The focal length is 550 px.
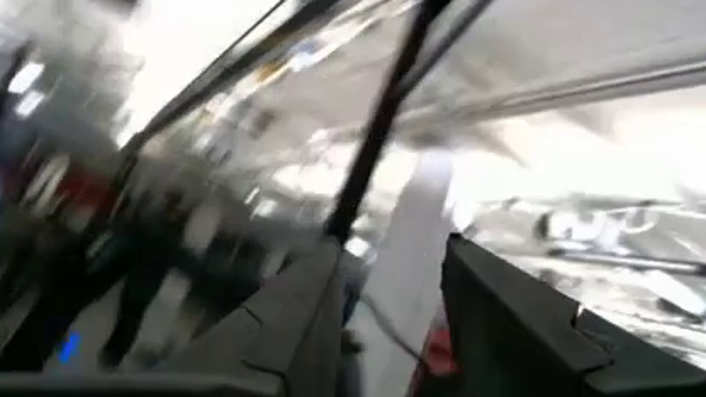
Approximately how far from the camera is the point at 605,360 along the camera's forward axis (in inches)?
2.43

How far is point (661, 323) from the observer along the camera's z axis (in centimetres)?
316.3

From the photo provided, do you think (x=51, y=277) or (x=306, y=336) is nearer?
(x=306, y=336)

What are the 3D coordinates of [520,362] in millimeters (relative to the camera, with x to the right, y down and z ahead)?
(21, 21, 72)

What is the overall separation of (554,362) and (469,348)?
0.092 ft

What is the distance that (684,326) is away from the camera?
3098 millimetres

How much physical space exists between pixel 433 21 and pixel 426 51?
0.04 metres

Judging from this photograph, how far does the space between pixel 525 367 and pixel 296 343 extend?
0.096 feet

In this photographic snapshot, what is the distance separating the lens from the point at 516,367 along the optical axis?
0.07 meters

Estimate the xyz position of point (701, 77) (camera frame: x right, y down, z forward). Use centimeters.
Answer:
(122.9, -42.8, 191.5)

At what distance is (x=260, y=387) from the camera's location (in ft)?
0.16

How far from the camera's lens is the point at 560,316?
7.3 cm

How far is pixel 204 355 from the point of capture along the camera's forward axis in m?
0.06

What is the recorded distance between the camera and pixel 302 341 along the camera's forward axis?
0.07 m

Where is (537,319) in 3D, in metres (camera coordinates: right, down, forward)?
(0.024, 0.016, 0.072)

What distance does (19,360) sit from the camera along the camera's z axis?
66.1 centimetres

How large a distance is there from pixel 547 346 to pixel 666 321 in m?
3.61

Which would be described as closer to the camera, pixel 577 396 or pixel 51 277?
pixel 577 396

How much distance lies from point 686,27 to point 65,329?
1.96 m

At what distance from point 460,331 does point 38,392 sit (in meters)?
0.07
